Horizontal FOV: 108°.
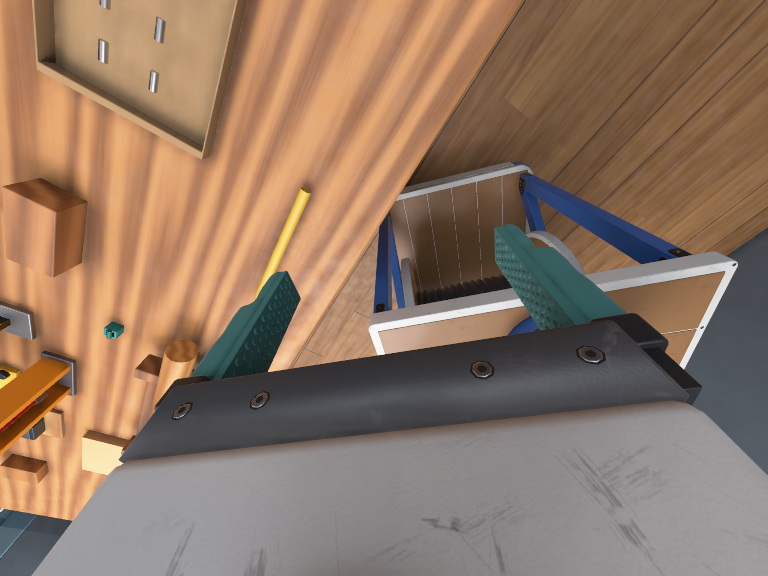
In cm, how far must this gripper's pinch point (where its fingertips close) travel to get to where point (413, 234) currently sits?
95.4

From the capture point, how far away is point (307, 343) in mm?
1622

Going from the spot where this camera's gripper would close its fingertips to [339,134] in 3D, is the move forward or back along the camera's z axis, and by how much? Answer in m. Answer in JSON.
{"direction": "forward", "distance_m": 0.215}

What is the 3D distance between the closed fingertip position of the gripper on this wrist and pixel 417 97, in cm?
29.6

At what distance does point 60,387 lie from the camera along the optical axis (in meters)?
0.641

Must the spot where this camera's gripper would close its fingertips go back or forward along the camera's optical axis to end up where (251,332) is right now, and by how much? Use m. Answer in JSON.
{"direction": "back", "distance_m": 0.038}

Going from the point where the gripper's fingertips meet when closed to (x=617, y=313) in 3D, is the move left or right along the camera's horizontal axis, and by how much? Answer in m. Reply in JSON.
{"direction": "right", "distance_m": 0.061}

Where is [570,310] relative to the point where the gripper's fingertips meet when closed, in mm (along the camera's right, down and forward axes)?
(52, 19, -70)

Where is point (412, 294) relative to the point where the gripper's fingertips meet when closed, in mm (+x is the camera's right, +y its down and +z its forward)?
(71, 29, 573)

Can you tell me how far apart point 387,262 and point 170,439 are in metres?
0.604

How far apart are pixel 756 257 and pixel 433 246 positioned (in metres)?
1.398

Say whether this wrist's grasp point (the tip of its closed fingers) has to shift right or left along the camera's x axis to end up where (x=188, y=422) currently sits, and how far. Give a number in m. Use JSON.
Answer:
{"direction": "left", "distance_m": 0.048}

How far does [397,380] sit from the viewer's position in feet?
0.198

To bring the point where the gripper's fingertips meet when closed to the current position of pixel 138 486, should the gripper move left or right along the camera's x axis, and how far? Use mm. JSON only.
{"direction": "left", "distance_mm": 50}

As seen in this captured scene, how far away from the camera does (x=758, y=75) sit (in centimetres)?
91.8

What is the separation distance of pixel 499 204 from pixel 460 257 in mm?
241

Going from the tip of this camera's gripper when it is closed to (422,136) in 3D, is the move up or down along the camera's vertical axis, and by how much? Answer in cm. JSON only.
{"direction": "up", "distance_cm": 18.7}

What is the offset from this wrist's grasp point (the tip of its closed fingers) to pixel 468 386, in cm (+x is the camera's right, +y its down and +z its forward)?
(1.4, 3.2, -9.7)

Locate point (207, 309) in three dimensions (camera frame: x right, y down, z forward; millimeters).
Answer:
(-337, 41, 532)

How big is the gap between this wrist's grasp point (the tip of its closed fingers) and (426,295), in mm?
732
